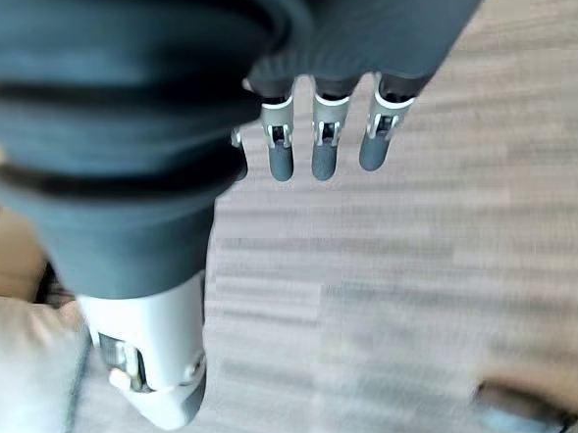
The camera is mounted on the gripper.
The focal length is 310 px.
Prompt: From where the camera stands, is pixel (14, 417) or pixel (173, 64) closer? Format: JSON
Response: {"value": "pixel (173, 64)"}

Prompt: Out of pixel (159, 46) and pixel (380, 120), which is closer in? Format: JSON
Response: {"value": "pixel (159, 46)"}

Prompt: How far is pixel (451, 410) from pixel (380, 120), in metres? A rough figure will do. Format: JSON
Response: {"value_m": 0.55}

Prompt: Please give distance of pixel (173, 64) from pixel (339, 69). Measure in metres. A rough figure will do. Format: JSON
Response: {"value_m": 0.06}

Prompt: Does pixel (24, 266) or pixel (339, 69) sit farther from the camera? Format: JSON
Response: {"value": "pixel (24, 266)"}

